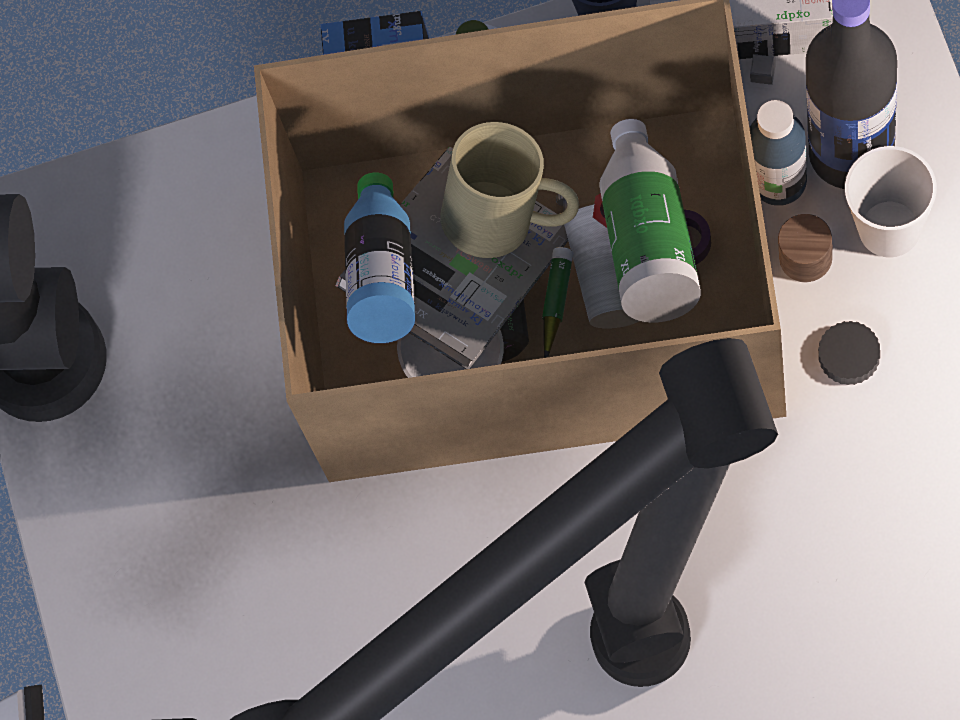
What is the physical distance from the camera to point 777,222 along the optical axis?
279.5 centimetres

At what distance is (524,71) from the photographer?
2.72 metres

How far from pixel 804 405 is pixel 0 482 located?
3.792 ft

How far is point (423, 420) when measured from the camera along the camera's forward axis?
2.64m

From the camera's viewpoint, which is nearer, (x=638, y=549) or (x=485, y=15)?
(x=638, y=549)

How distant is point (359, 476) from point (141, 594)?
214 millimetres

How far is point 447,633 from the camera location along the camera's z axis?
7.361 feet

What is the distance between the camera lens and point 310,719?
228.7cm

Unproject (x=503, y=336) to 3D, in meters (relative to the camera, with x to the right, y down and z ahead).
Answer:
(0.020, -0.020, 2.714)

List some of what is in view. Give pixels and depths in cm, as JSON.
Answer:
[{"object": "bottle", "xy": [647, 229], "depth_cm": 256.6}]

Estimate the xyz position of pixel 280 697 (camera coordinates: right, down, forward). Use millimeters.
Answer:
(-170, 287, 2701)

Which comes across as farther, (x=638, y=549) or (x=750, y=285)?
(x=750, y=285)

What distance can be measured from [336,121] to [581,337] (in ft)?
0.94

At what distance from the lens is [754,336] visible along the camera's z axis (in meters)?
2.54

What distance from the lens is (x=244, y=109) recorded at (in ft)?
9.48

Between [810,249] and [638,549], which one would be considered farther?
[810,249]

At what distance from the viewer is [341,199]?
9.338ft

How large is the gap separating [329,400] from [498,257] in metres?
0.23
